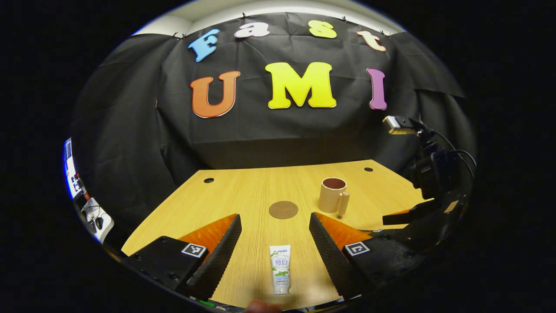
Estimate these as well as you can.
How far from the camera would you say the spot at pixel <385, 96> is? Answer: 21.2 inches
Depth to the counter located at <243, 195>, please. Answer: 18.6 inches
Is it more than 38 inches from the camera to the spot at pixel <263, 194>? (yes/no) Answer: no
Range to the spot at pixel <303, 231>? Answer: 11.8 inches
i need the depth for the spot at pixel <202, 211> Answer: 14.6 inches
what depth is the spot at pixel <346, 89> at Answer: 22.4 inches
